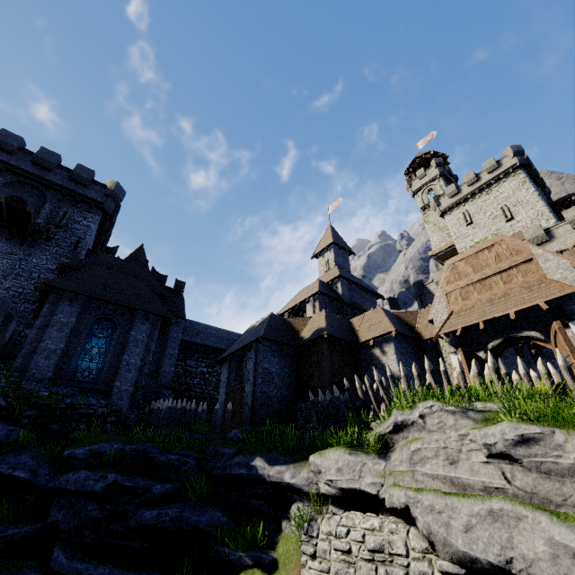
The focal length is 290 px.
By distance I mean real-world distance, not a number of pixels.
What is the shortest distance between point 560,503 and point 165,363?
23.7 metres

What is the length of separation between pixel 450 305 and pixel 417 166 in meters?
47.3

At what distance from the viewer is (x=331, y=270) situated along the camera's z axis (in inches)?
1280

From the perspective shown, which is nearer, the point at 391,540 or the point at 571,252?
the point at 391,540

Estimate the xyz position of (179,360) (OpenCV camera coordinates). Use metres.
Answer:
(-11.64, 7.87, 30.91)

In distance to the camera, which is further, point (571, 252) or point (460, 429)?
point (571, 252)

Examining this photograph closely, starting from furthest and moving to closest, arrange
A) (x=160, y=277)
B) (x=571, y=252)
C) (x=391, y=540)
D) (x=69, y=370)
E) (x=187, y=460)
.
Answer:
(x=160, y=277) > (x=571, y=252) > (x=69, y=370) > (x=187, y=460) > (x=391, y=540)

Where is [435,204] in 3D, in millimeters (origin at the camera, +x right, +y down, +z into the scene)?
(21783, -12249, 42375)

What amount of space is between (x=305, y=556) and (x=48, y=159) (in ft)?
103

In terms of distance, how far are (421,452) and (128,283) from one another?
19.4 metres

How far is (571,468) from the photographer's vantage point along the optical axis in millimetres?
5395

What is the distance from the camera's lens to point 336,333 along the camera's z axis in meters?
19.4

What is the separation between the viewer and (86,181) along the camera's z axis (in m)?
25.0

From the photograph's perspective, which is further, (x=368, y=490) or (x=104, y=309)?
(x=104, y=309)

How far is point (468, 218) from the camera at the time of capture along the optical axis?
38.1m

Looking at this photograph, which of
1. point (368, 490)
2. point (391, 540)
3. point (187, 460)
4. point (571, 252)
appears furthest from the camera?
point (571, 252)

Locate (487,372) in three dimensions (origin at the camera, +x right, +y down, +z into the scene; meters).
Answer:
(6.94, 2.95, 9.98)

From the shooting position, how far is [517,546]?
493 cm

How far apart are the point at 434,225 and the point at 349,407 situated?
3859 cm

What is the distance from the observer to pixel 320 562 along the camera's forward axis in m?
7.69

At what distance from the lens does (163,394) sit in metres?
22.1

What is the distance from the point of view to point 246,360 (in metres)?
20.4

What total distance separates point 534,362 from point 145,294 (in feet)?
96.4
